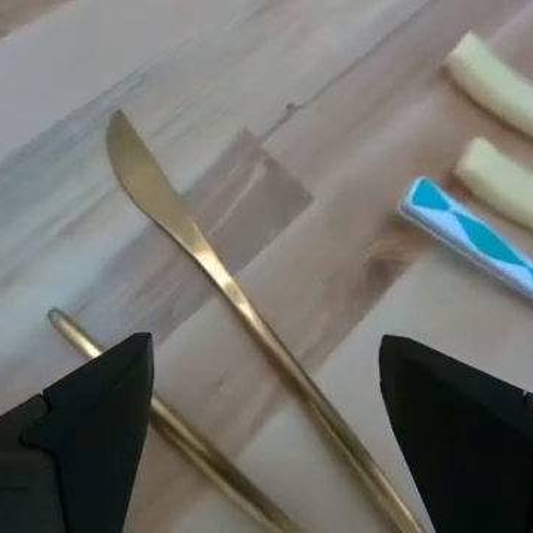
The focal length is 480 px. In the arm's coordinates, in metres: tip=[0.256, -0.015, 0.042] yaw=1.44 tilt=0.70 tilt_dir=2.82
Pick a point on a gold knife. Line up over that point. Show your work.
Gold knife: pixel (187, 253)
Where the gripper would land: (228, 380)
Offset right in the image ≈ -0.015 m
Offset up in the image ≈ 0.043 m
Image right, in the arm's axes = (cos(yaw), sin(yaw)) = (cos(1.44), sin(1.44)) = (0.130, 0.991)
Image up, in the arm's axes = (-sin(yaw), cos(yaw)) = (-0.991, 0.130)
Move = offset right × image right + offset up × image up = -0.015 × (0.130, 0.991) + 0.043 × (-0.991, 0.130) = (-0.045, -0.009) m
New position = tip + move = (0.256, -0.015) + (-0.045, -0.009) = (0.211, -0.024) m
Length of the move = √((-0.045)² + (-0.009)²) = 0.046 m
Lined up already (within 0.02 m)? 0.046 ≥ 0.02, so no
